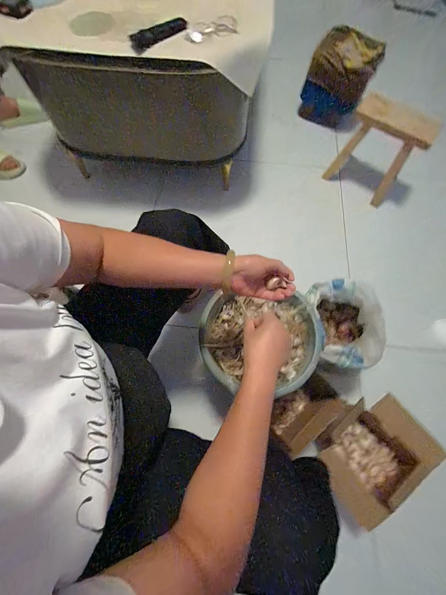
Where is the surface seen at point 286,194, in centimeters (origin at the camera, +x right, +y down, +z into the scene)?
(29.9, -48.0, 109.5)

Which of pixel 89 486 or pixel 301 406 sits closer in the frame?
pixel 89 486

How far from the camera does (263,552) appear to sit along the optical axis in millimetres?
309

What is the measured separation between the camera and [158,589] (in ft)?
0.68

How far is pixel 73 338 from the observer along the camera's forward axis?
24.1 centimetres

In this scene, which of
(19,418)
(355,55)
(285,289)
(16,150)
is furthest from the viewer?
(16,150)

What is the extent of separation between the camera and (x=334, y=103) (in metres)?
1.01

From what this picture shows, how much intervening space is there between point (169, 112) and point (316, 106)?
72.1 centimetres

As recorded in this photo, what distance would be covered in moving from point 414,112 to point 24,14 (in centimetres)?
111.0

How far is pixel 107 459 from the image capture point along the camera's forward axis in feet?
0.69

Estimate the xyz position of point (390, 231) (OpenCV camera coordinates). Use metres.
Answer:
(0.725, -0.286, 1.015)

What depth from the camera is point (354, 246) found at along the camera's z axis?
3.650ft

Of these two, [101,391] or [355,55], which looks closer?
[101,391]

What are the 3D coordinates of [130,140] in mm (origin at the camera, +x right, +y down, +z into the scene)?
(-328, -556, 828)

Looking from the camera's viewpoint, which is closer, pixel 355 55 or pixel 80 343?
pixel 80 343

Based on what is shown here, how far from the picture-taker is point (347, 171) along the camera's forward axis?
0.95 m

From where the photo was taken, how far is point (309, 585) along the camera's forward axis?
270 mm

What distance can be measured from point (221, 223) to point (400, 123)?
0.75 m

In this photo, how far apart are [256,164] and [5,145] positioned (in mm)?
1090

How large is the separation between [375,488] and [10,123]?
1.91 m

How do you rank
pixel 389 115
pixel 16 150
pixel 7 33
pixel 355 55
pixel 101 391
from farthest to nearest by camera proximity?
pixel 16 150, pixel 355 55, pixel 389 115, pixel 7 33, pixel 101 391

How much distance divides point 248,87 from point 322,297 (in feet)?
2.01

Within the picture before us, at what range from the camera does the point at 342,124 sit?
1066 mm
